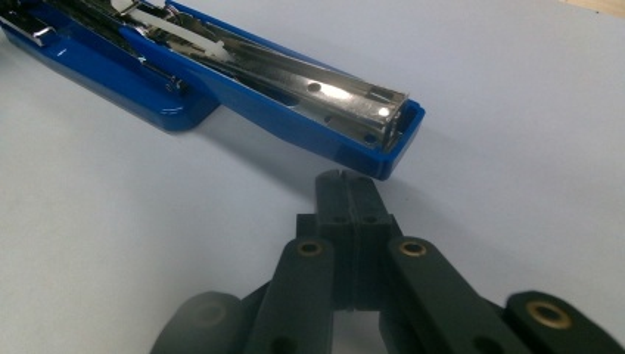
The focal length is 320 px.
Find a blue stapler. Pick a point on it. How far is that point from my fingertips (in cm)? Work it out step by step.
Where the fingertips would meet: at (337, 195), depth ≈ 11.2 cm
Blue stapler: at (173, 62), depth ≈ 11.7 cm
Ahead = object depth - fingertip depth = 11.7 - 11.2 = 0.5 cm
Right of the fingertips ≈ -6.0 cm
Down from the fingertips ≈ -4.8 cm
Straight-line distance = sqrt(ahead^2 + right^2 + down^2) = sqrt(0.5^2 + (-6.0)^2 + (-4.8)^2) = 7.7 cm
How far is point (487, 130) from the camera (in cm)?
13.5
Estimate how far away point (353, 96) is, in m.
0.091
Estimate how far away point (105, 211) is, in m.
0.116
